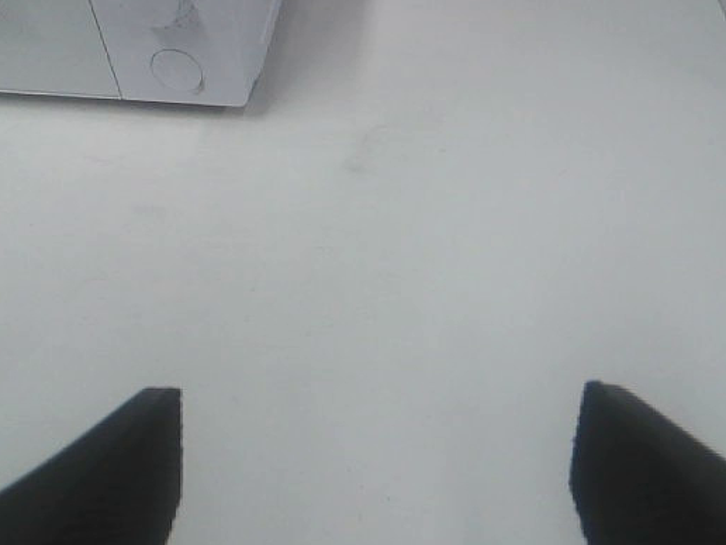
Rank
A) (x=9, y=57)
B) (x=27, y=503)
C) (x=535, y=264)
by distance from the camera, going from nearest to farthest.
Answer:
(x=27, y=503) → (x=535, y=264) → (x=9, y=57)

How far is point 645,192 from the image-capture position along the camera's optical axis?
484 millimetres

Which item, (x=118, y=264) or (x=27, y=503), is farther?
(x=118, y=264)

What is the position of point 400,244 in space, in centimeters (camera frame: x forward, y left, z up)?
(45.5, -2.4, 1.8)

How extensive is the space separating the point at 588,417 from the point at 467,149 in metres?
0.412

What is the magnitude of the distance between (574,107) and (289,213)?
9.49 inches

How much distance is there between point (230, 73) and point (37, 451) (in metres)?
0.270

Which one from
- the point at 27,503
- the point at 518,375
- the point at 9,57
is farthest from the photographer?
the point at 9,57

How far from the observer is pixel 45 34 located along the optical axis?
0.480 metres

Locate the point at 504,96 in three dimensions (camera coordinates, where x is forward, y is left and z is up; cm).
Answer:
(54.8, -11.1, 13.8)

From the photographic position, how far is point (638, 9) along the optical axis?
0.622 m

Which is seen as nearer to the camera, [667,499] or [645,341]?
[667,499]

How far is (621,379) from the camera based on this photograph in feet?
1.296

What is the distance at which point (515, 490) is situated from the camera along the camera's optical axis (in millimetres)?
357

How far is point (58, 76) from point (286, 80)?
0.542ft

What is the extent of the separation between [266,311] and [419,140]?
0.183 meters

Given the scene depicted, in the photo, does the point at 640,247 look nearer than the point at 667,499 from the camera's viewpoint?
No

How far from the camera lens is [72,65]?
49.8 cm

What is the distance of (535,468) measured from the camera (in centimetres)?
36.4

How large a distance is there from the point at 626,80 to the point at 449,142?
0.165 meters

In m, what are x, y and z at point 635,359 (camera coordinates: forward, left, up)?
(0.402, -0.156, -0.050)

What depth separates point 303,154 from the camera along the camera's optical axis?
1.663 ft

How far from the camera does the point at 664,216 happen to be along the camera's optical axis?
0.470m
